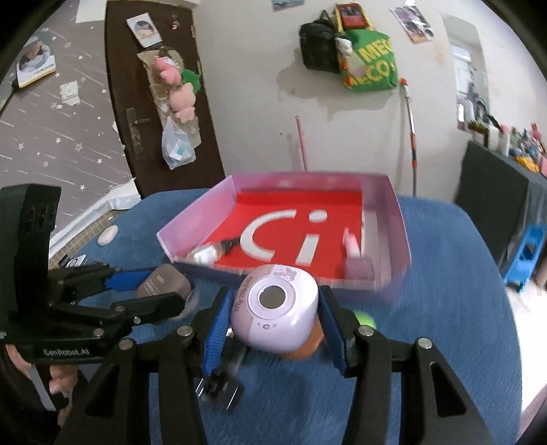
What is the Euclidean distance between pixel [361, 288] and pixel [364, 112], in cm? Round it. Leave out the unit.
126

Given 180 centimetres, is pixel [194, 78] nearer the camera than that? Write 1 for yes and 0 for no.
1

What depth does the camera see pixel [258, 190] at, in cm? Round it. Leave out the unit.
42

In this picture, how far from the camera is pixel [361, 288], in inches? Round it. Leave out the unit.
7

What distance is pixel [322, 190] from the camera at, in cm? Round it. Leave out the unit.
37

